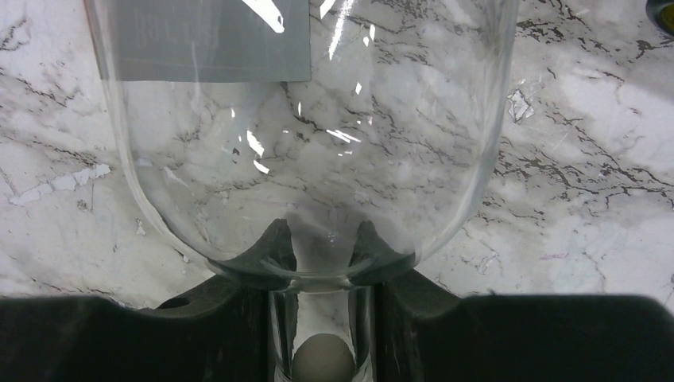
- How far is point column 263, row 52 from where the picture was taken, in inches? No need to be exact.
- Somewhere near 5 in.
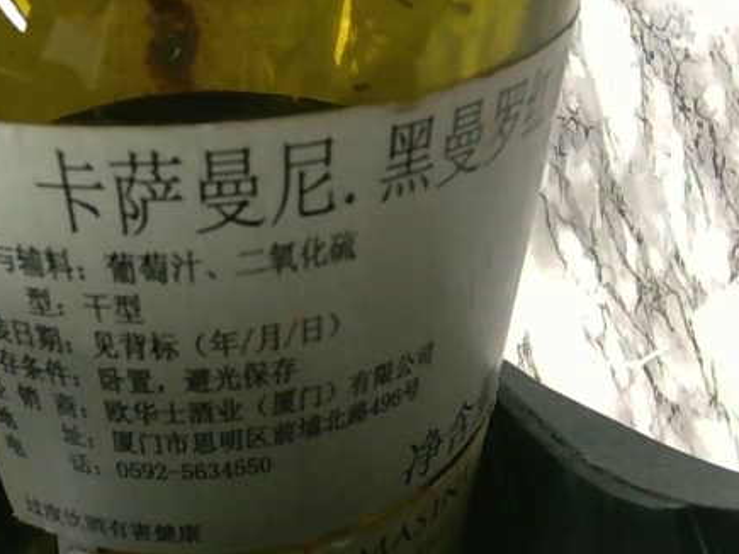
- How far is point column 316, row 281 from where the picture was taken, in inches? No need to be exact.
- Somewhere near 2 in.
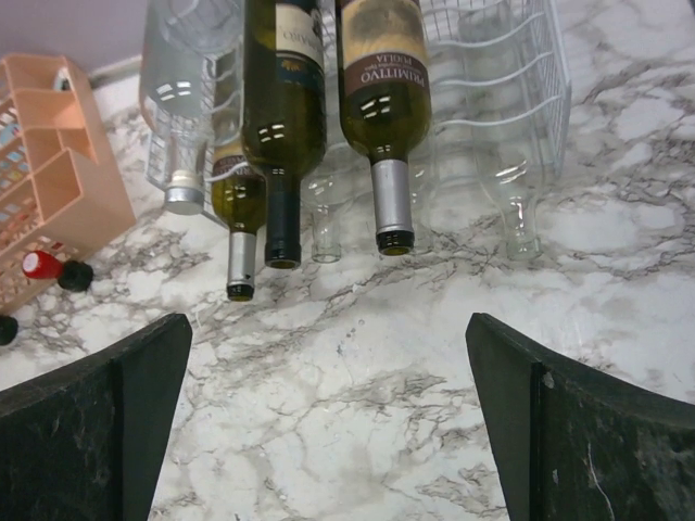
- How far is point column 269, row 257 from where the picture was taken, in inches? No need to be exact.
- Somewhere near 14 in.
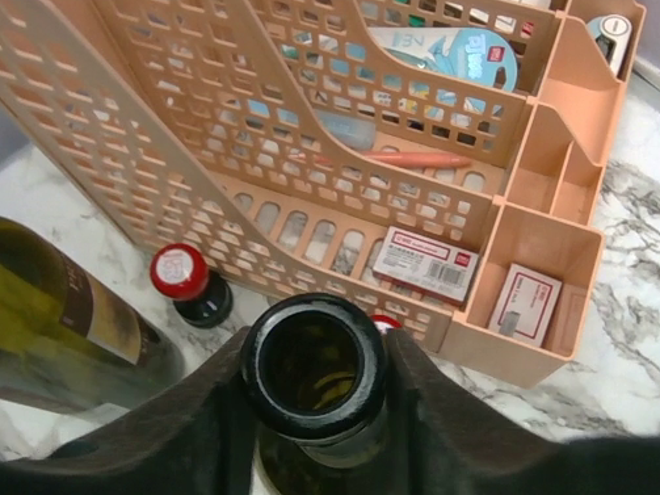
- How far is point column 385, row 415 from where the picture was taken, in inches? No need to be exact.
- Somewhere near 5 in.
